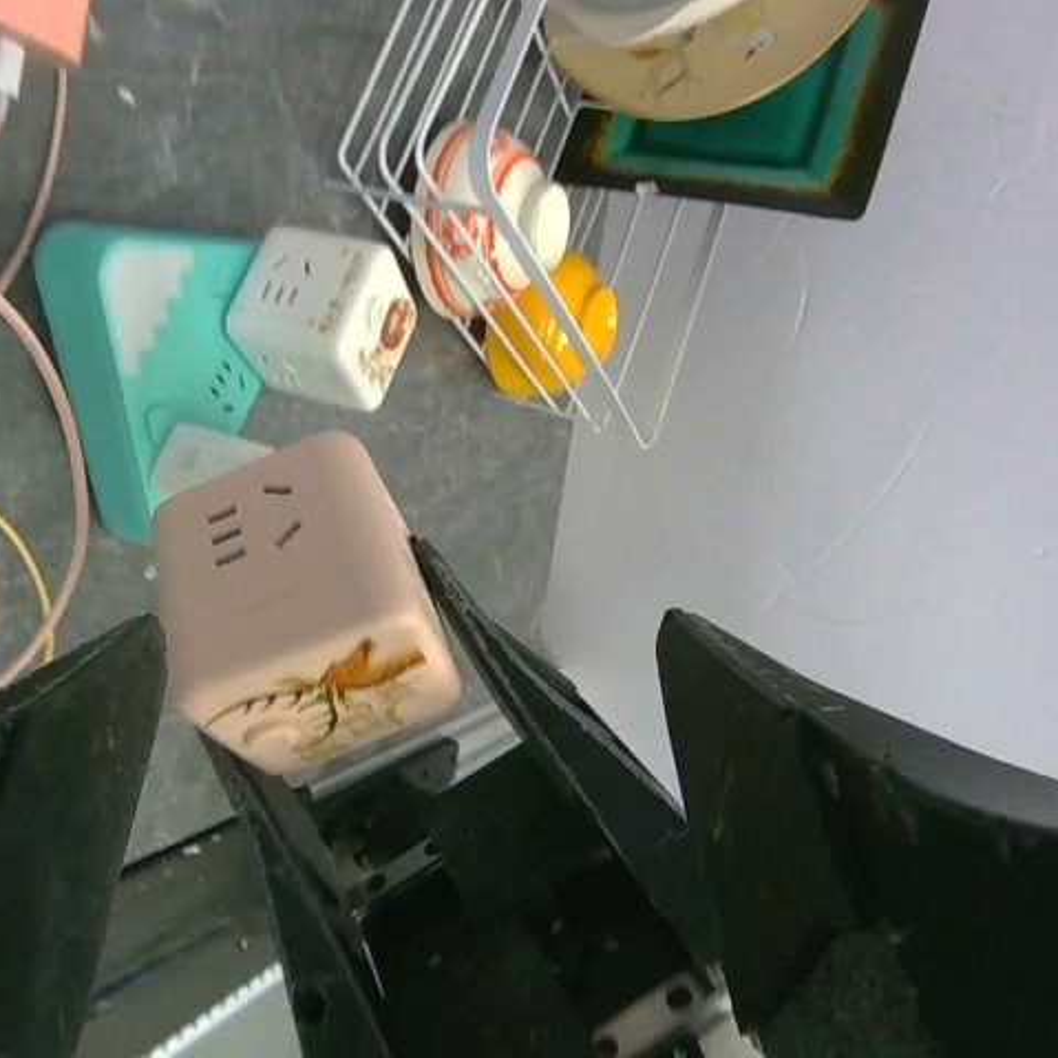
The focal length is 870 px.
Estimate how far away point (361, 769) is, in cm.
60.1
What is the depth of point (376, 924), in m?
0.244
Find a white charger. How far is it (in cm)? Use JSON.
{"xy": [321, 319], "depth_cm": 34.4}
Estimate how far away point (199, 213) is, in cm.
38.7
